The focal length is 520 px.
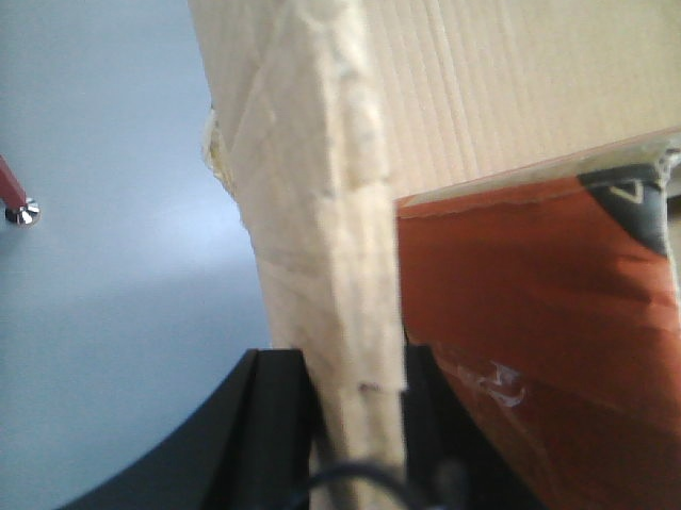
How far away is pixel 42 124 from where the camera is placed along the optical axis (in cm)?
100.2

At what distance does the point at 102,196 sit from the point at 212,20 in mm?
949

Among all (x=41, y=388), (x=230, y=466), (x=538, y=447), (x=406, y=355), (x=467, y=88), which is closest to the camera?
(x=230, y=466)

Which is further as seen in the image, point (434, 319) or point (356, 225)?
point (434, 319)

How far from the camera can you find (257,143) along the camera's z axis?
130mm

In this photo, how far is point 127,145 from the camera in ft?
3.32

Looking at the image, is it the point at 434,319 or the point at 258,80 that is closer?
the point at 258,80

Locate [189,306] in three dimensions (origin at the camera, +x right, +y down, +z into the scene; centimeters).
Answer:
(-29.2, 9.9, 101.5)

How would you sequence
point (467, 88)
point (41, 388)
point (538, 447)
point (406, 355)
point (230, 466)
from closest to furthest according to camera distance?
point (230, 466) < point (406, 355) < point (538, 447) < point (467, 88) < point (41, 388)

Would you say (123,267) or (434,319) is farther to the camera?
(123,267)

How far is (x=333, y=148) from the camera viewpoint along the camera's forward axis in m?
0.08

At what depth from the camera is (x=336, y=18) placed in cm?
7.9

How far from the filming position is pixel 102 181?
3.294ft

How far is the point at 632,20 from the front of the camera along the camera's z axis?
28.6 centimetres

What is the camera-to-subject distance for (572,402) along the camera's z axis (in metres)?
0.16

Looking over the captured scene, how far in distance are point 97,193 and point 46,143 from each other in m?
0.14

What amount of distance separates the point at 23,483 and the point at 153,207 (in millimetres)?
558

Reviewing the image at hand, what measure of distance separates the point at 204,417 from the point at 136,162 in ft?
3.35

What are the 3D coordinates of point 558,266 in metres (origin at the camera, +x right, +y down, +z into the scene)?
(0.057, 0.003, 0.139)

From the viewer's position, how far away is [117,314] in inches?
39.26

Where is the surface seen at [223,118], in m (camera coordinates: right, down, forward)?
(-0.039, -0.046, 0.174)

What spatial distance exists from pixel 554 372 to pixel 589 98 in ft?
0.61

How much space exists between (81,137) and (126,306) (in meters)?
0.34
